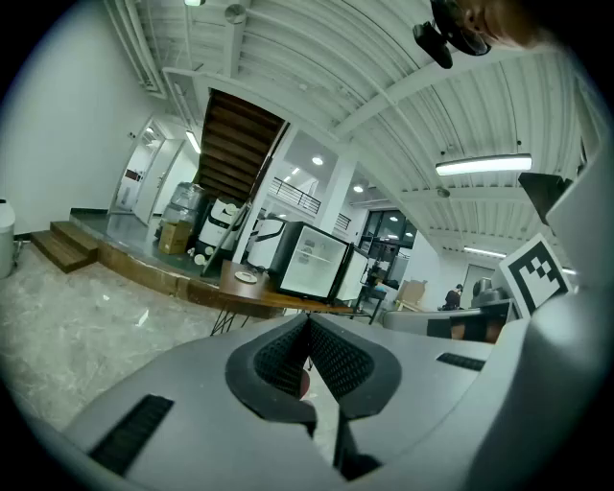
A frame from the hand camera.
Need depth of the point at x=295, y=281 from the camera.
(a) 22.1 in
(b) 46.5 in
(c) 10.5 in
b
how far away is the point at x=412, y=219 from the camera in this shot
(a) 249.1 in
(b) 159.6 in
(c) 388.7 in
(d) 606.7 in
b
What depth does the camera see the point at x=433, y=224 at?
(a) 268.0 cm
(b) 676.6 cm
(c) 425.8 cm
c
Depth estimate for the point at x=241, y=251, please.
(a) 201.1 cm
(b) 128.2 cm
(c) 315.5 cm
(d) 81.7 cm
a
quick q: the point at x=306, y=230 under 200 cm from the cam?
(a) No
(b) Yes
b
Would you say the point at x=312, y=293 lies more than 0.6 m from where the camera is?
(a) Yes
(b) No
a
